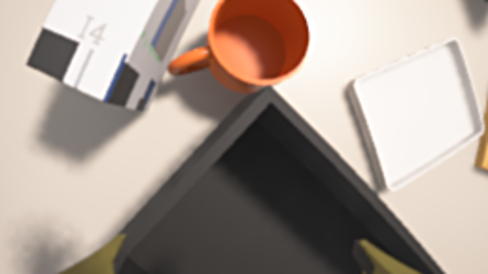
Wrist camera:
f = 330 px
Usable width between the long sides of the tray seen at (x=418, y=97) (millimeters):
120 mm
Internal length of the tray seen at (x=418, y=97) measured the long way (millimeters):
163 mm
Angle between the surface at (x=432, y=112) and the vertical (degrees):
90°
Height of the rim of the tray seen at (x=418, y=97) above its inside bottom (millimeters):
16 mm
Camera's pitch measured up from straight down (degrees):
9°
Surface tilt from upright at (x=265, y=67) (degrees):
89°
